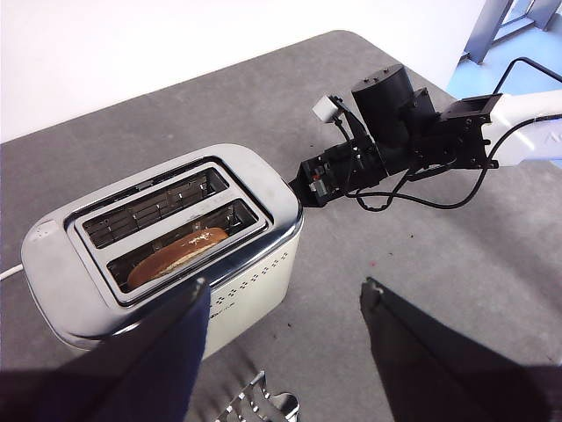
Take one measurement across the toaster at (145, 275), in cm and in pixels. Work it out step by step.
Real size ≈ 24.5 cm
Opposite edges: (44, 318), (301, 209)
Apparent size = √((301 − 44)² + (318 − 209)²) = 279 px
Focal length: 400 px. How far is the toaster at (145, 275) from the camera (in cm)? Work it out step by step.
Distance = focal length × real size ÷ apparent size = 400 × 24.5 ÷ 279 = 35.1 cm
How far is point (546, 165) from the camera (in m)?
0.77
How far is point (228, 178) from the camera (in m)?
0.43
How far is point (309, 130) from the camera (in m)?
0.77
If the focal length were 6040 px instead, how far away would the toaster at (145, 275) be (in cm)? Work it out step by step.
Distance = focal length × real size ÷ apparent size = 6040 × 24.5 ÷ 279 = 530.4 cm
